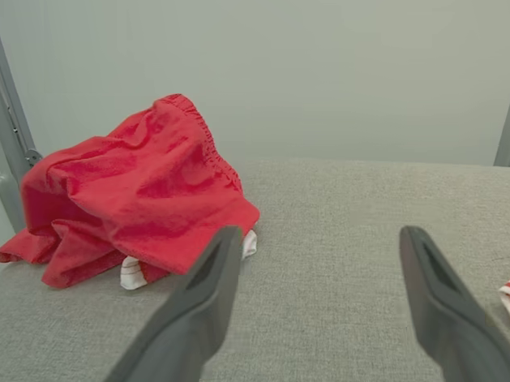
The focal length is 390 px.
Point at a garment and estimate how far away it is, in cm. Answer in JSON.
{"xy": [131, 195], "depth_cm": 25.6}
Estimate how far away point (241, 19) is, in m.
0.678
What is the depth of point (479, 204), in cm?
38.1
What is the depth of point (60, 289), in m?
0.293
